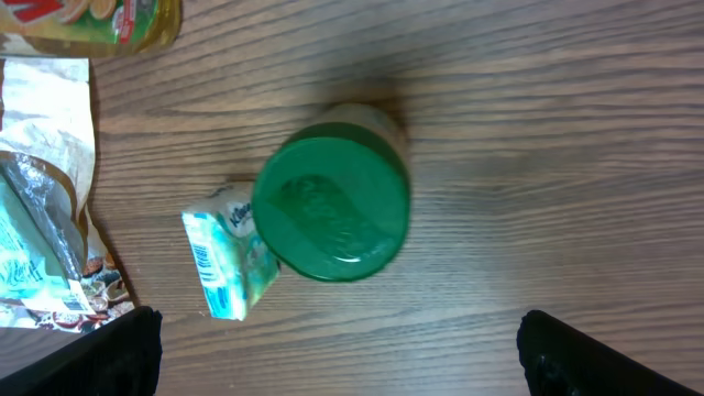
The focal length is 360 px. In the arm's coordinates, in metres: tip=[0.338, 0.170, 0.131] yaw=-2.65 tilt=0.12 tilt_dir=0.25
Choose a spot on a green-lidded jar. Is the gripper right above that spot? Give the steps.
Green-lidded jar: at (331, 199)
Where the gripper would land: (365, 229)
Gap right in the picture ~ -0.014 m
Gap up in the picture ~ 0.013 m
Picture right, in the arm's axes = (cos(yaw), sin(yaw)) = (cos(-2.65), sin(-2.65)) = (-0.882, -0.472)
Picture up, in the arm's axes = (-sin(yaw), cos(yaw)) = (0.472, -0.882)
Move = gap right * picture right + gap up * picture up = -0.014 * (-0.882, -0.472) + 0.013 * (0.472, -0.882) = (0.018, -0.005) m
Goal = tip + move = (0.338, 0.170) + (0.018, -0.005) = (0.356, 0.165) m
Distance to move = sqrt(0.018**2 + (-0.005)**2) = 0.019 m
Lined up (within 0.02 m)? 0.019 < 0.02, so yes
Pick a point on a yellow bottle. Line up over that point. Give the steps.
Yellow bottle: at (50, 28)
Where the gripper would land: (365, 229)
Gap right in the picture ~ -0.130 m
Gap up in the picture ~ 0.075 m
Picture right, in the arm's axes = (cos(yaw), sin(yaw)) = (cos(-2.65), sin(-2.65)) = (-0.882, -0.472)
Picture up, in the arm's axes = (-sin(yaw), cos(yaw)) = (0.472, -0.882)
Move = gap right * picture right + gap up * picture up = -0.130 * (-0.882, -0.472) + 0.075 * (0.472, -0.882) = (0.150, -0.005) m
Goal = tip + move = (0.338, 0.170) + (0.150, -0.005) = (0.488, 0.165) m
Distance to move = sqrt(0.150**2 + (-0.005)**2) = 0.150 m
Lined up before moving (within 0.02 m)? 0.150 >= 0.02, so no
